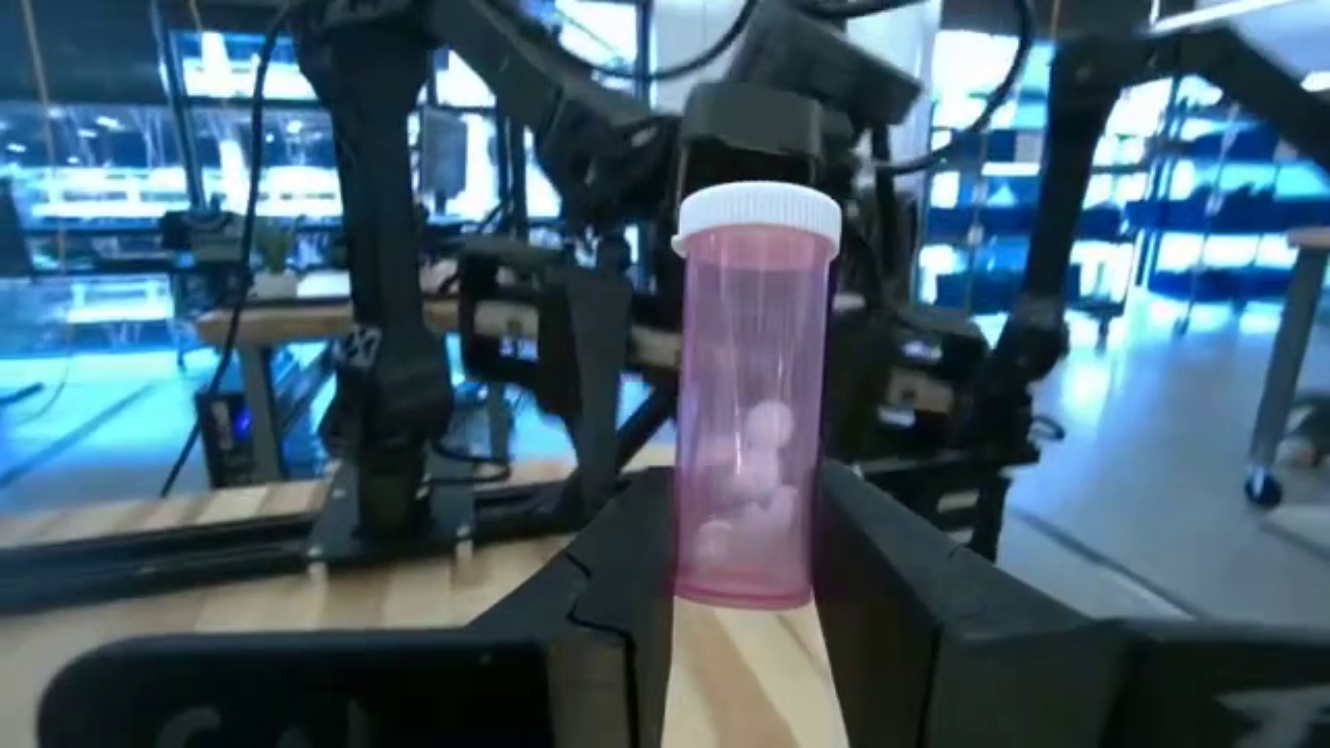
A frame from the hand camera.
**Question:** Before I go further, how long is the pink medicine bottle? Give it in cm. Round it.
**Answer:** It comes to about 6 centimetres.

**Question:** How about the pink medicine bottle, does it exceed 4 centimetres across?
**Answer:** No.

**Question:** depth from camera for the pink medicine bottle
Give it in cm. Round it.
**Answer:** About 10 centimetres from the camera.

